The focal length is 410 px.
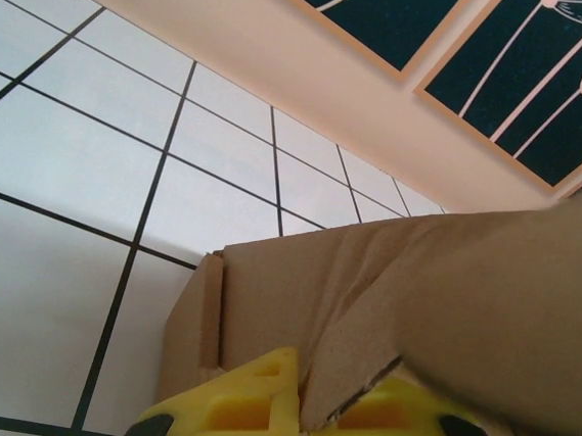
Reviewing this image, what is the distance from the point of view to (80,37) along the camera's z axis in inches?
13.53

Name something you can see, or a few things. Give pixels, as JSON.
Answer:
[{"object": "paper box", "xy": [451, 286]}]

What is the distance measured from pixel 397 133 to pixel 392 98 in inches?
2.08

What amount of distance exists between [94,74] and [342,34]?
29.2 centimetres

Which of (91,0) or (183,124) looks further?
(91,0)

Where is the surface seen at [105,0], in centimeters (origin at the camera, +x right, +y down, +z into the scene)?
(-19.4, -22.9, 42.8)

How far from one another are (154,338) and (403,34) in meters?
0.457

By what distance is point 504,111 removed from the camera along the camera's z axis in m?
0.564

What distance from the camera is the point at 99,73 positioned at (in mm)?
324

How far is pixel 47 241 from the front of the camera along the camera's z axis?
193 millimetres

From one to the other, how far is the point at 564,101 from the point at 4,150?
65.0 centimetres

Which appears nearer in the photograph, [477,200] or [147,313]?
[147,313]

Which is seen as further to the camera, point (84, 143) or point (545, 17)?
point (545, 17)

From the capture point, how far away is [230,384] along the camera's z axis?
0.074 m

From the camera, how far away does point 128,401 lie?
6.42 inches

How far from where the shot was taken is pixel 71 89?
0.287 m

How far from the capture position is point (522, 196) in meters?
0.662

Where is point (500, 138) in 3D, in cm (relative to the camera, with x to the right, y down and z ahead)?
(30.9, -11.7, 59.0)
